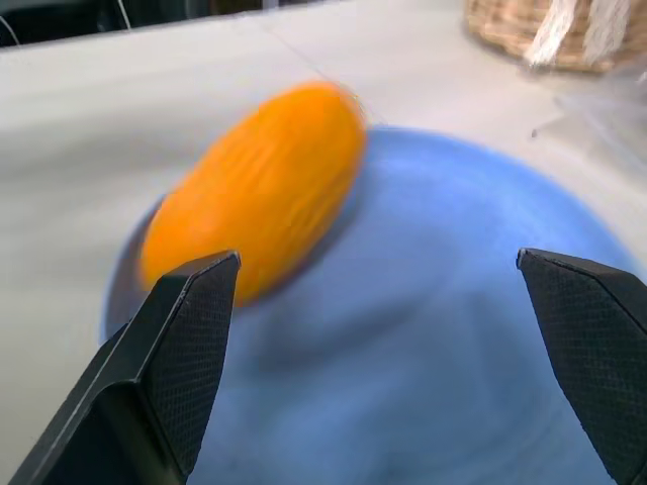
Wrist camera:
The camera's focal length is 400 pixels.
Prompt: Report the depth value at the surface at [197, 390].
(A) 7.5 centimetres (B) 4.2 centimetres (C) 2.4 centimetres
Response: (A) 7.5 centimetres

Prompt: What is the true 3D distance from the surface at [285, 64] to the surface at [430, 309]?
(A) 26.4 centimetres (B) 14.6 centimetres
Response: (A) 26.4 centimetres

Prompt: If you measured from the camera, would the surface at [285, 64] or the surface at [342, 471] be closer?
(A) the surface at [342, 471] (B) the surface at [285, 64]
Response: (A) the surface at [342, 471]

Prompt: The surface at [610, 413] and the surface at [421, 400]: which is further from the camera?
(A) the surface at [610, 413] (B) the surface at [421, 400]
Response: (B) the surface at [421, 400]

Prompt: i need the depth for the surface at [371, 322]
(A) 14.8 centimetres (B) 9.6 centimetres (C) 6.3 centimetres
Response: (A) 14.8 centimetres

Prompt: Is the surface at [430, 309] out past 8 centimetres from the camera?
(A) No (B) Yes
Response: (B) Yes

